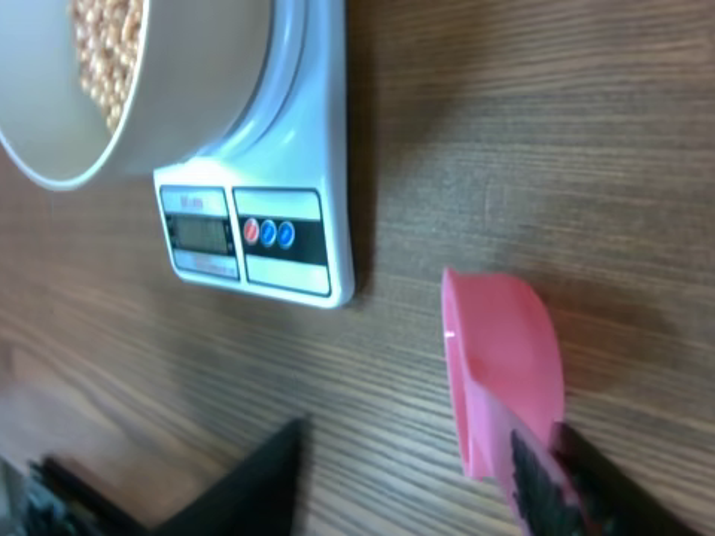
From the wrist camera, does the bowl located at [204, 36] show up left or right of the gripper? left
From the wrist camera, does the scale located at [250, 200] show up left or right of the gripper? left
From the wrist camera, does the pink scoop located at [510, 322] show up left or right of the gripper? right
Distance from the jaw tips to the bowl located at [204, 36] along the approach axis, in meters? 0.115 meters
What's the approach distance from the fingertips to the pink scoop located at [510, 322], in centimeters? 6.8 centimeters
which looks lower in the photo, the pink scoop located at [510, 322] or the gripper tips the gripper tips
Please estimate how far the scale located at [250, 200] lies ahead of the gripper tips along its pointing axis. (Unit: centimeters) 17.7 centimeters
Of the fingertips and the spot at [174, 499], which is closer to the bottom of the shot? the spot at [174, 499]
